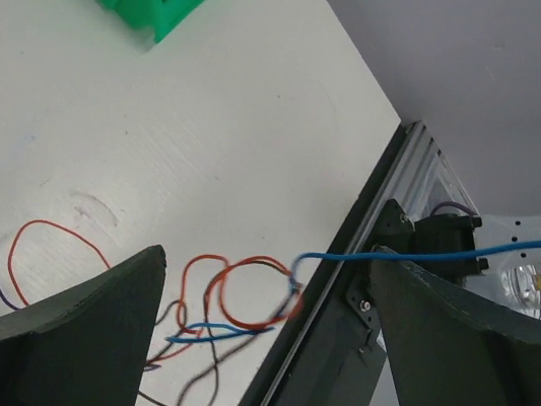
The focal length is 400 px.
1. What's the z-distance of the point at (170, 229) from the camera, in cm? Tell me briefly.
It's about 37.6 centimetres away.
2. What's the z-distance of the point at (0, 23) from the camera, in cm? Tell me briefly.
It's about 31.8 centimetres away.
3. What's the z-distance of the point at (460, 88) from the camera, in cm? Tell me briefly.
It's about 67.0 centimetres away.
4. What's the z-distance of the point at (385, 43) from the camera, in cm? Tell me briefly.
It's about 67.7 centimetres away.
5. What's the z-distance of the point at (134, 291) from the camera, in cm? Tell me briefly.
It's about 11.4 centimetres away.
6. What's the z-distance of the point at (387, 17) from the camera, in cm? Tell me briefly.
It's about 64.9 centimetres away.
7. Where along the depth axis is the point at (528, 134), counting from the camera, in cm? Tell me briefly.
It's roughly 66.6 centimetres from the lens.
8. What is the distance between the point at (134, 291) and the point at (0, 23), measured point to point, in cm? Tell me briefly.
It's about 31.9 centimetres.
